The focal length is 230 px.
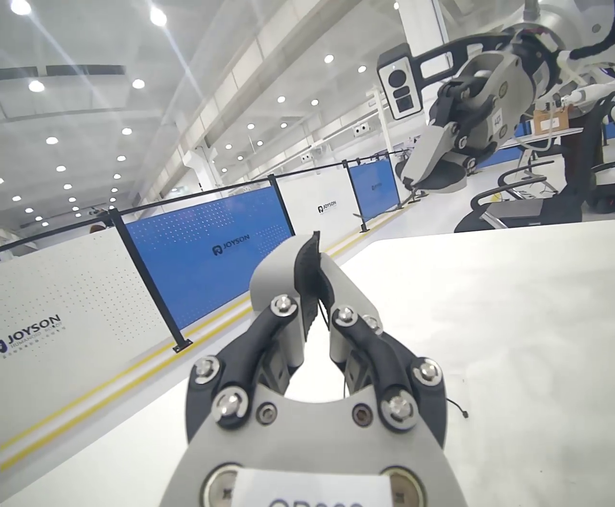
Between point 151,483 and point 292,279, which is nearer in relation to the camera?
point 292,279

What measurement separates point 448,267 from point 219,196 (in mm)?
2485

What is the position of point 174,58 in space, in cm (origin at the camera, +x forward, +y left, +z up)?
(359.9, 229.7, 326.1)

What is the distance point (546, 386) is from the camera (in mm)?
187

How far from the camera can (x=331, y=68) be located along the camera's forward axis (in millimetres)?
4628

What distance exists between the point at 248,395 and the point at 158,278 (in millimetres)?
2036

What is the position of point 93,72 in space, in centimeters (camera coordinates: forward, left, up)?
(307.1, 324.6, 268.5)

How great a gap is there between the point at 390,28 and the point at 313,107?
210.7 centimetres

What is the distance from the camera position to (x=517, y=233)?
48.8cm

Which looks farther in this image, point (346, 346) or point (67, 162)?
point (67, 162)

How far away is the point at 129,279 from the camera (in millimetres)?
1597

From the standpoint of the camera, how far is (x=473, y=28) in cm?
391.8

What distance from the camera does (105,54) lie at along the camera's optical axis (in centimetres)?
294.3

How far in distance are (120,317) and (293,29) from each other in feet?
16.82

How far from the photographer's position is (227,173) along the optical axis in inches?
240.34

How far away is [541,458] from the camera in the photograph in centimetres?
14.0

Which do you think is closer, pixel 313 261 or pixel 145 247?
pixel 313 261

